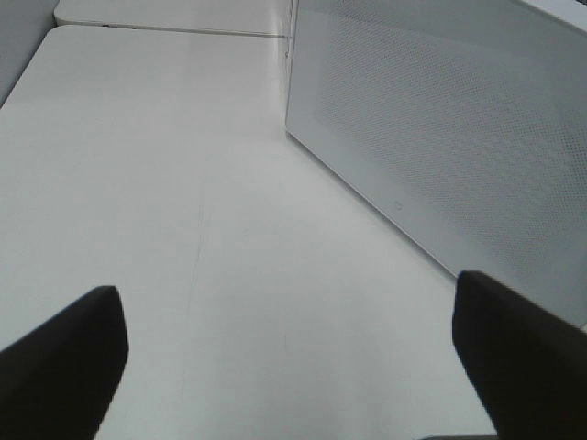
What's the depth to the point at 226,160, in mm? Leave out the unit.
509
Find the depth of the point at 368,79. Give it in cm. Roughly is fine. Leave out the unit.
40
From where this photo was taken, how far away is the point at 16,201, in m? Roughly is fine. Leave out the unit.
0.45
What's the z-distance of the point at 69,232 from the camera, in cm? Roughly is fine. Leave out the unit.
43
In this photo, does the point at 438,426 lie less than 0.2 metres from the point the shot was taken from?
no
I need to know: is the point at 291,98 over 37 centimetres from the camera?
yes
